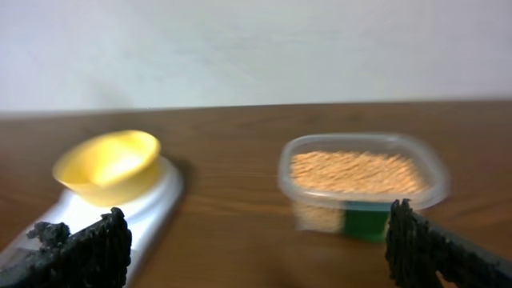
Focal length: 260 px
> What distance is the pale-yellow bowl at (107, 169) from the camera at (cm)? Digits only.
37.3
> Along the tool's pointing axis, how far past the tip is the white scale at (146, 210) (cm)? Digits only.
18.2
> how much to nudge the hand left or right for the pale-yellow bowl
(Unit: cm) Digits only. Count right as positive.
-21.3
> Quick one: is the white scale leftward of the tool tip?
yes
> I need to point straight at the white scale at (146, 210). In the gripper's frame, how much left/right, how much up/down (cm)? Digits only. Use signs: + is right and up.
-13.2, -13.7
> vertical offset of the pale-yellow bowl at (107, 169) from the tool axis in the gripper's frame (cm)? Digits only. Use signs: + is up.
-11.9
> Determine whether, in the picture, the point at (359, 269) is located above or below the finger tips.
below
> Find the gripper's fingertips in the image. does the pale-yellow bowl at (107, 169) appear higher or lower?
higher
